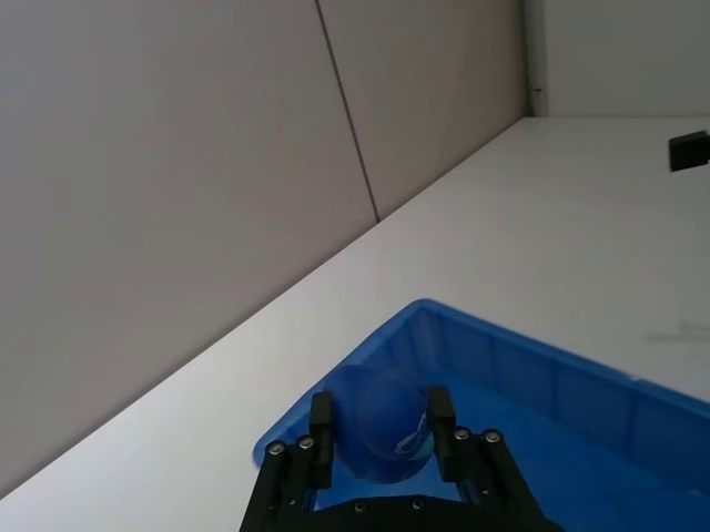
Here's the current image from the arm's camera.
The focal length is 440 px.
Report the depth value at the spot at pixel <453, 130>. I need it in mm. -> About 690 mm
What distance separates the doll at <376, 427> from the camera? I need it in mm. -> About 148 mm
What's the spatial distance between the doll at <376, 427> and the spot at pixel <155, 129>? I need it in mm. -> About 359 mm
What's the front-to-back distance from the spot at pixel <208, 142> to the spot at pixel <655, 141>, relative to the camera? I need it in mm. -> About 183 mm
